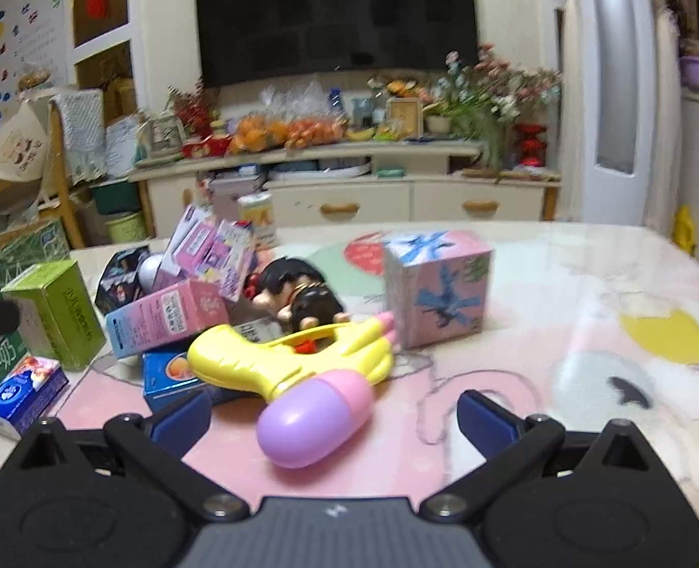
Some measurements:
what is the distance from camera to point (549,85) minus the distance to point (376,358)

35.9in

whether point (489,414) is farther from the viewer than point (326,58)

no

Roughly how far is point (422,272) from point (232,378) in the actual scene?

4.9in

whats closer to the camera point (422,272) or point (268,29)

point (422,272)

From this vantage point, how far off is point (232,378)?

7.4in

Between point (549,85) and point (326,58), how far is it?

33.0in

